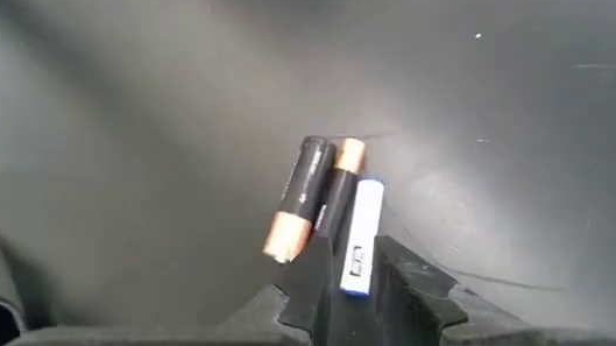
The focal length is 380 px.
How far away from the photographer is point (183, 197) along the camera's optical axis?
0.164 metres

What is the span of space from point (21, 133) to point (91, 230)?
0.237 ft

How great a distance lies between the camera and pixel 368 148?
0.159 m

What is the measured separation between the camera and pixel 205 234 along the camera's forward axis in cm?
15.6

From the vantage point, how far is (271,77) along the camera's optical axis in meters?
0.181

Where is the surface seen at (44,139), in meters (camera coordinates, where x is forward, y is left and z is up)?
(0.187, 0.130, 0.017)

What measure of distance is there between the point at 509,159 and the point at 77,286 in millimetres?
184

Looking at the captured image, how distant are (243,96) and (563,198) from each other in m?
0.140

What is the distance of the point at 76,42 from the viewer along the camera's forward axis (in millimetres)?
210

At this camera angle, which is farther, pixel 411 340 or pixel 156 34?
pixel 156 34

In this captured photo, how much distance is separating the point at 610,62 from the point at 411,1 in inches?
3.53

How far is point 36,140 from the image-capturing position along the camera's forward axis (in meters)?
0.188

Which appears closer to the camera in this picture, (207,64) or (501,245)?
(501,245)

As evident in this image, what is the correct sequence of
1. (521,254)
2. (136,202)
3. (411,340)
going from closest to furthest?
(411,340) → (521,254) → (136,202)

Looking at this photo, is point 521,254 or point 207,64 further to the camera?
point 207,64

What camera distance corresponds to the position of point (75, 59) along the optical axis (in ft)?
0.672

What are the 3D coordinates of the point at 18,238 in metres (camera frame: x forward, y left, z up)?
(0.169, 0.131, -0.029)

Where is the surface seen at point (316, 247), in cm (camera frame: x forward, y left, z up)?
(9.5, -0.2, -1.9)

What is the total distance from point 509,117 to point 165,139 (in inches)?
5.94

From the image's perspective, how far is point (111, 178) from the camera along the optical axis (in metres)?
0.173

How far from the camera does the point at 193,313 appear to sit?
144mm

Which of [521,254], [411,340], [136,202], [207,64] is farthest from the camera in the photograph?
[207,64]

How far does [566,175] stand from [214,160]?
0.143 m
